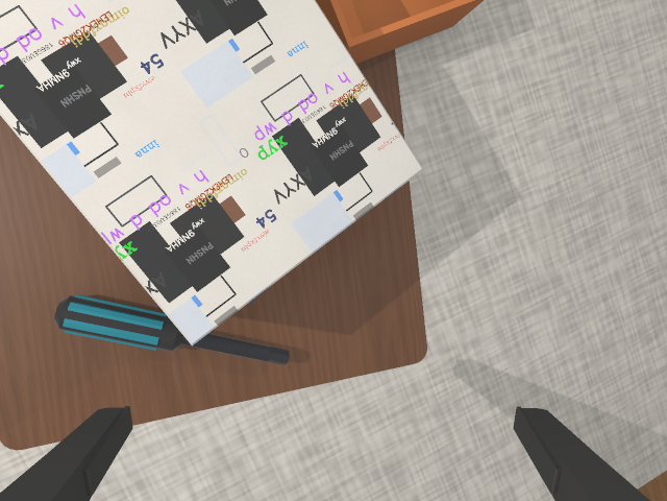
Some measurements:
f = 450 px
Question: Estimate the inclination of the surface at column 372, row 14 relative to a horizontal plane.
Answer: 0 degrees

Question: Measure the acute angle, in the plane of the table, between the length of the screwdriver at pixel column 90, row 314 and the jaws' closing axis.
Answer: 15 degrees

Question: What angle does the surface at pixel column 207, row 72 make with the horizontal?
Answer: 0 degrees

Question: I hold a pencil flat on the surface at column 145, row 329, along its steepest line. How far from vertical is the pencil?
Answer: 84 degrees

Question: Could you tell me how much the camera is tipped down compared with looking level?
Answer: 75 degrees

